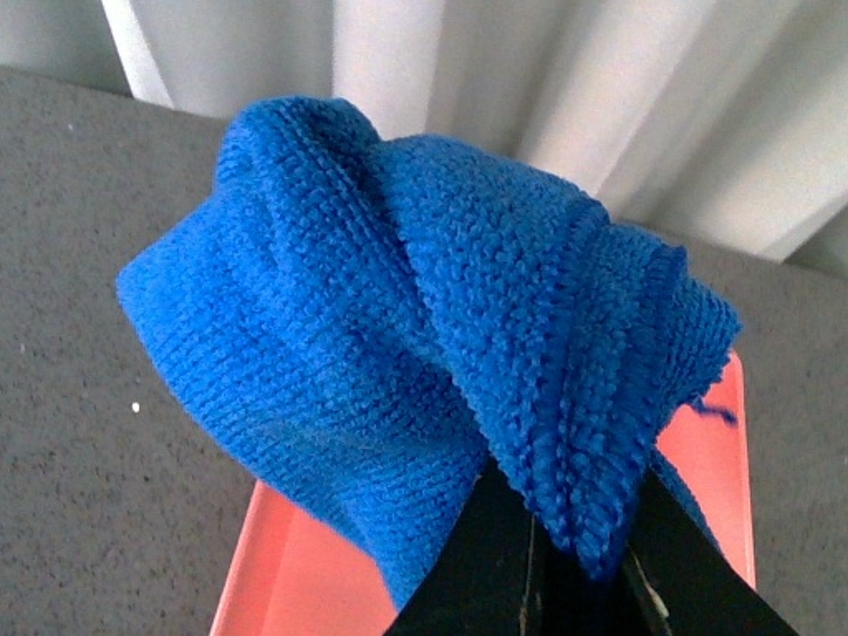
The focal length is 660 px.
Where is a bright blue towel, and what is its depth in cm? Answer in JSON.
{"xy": [419, 332], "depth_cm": 8.7}
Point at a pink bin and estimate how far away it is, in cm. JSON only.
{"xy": [310, 595], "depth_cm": 37.4}
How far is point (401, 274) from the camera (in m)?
0.088
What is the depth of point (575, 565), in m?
0.070
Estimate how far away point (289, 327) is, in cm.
9.0
